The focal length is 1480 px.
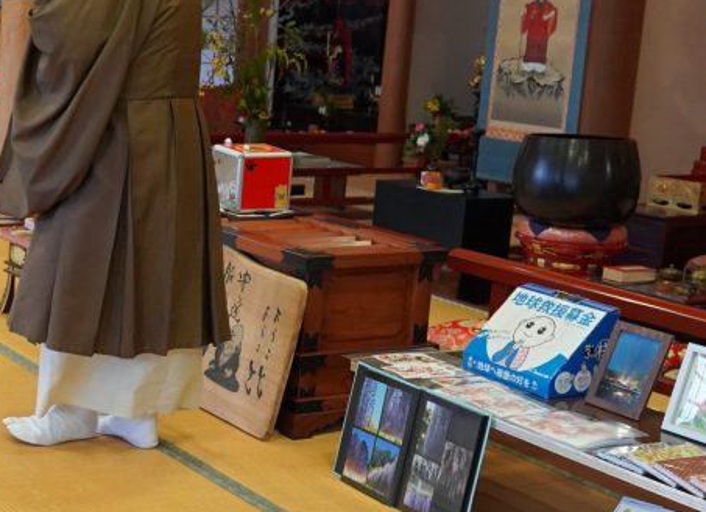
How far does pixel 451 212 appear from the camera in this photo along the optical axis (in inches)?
251

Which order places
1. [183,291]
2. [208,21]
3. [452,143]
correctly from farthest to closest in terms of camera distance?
[208,21] > [452,143] > [183,291]

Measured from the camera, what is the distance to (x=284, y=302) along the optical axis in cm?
412

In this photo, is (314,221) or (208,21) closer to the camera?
(314,221)

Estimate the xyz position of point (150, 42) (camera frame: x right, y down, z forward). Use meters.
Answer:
(-0.52, -0.55, 3.78)

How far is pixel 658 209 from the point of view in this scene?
6515 millimetres

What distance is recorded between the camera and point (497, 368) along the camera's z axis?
3.69 metres

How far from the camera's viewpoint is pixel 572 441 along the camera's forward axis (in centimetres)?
322

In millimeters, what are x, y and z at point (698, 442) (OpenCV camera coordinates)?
(747, 407, 3284)

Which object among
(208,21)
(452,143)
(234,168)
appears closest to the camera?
(234,168)

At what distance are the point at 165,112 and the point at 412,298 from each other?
39.2 inches

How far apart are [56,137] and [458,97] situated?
25.9 ft

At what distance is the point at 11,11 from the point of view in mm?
6710

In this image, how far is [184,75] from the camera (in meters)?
3.86

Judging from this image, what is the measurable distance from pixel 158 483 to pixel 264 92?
4094mm

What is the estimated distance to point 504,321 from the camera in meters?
3.75

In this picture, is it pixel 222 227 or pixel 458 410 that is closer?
pixel 458 410

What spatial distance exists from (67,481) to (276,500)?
518 millimetres

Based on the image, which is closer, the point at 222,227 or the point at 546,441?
the point at 546,441

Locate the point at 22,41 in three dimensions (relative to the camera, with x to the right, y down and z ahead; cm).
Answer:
(-154, -100, 684)

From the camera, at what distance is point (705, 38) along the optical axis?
846cm

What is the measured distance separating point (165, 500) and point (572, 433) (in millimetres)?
986

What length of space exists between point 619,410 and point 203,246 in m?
1.16
